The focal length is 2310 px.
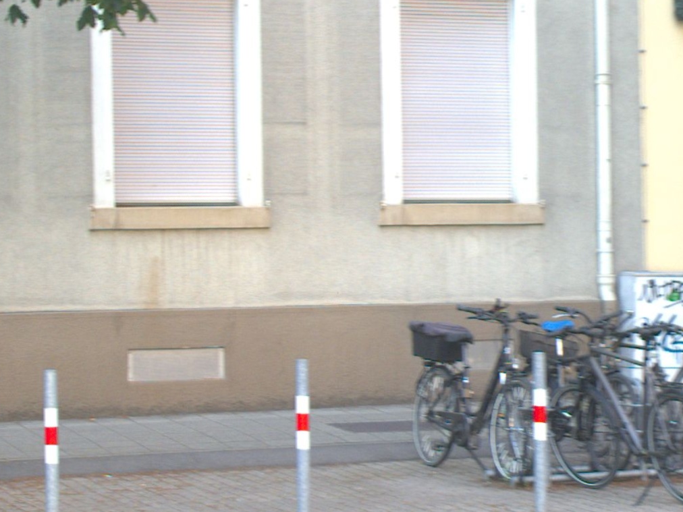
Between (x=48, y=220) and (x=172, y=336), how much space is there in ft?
4.55

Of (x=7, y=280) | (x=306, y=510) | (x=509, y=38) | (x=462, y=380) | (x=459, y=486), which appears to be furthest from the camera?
(x=509, y=38)

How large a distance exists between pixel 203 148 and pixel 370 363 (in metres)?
2.29

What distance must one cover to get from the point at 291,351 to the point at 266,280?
2.05 feet

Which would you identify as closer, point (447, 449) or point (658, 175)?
point (447, 449)

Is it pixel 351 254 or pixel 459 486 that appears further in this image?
pixel 351 254

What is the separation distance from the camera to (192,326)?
19.1 meters

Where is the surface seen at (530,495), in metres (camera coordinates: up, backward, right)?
(-1.52, -14.75, 1.21)

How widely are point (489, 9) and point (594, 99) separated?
121cm

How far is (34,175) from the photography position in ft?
61.4

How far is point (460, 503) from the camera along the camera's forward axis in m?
14.2

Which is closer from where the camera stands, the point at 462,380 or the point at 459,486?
the point at 459,486

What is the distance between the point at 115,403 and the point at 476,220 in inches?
138

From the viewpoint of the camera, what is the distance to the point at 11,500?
14.7 meters

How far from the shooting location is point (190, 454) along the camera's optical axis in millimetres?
16556

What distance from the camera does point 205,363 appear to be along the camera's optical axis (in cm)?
1918

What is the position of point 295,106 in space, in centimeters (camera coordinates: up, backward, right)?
(125, -1944, -38)

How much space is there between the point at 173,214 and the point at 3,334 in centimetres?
170

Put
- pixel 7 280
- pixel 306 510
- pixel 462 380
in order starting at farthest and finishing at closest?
pixel 7 280 → pixel 462 380 → pixel 306 510

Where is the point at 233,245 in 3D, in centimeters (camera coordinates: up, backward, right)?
(9, -1923, -89)

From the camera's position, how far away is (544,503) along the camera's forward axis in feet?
46.7

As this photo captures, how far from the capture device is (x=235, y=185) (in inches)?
765

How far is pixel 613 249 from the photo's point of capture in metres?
20.4
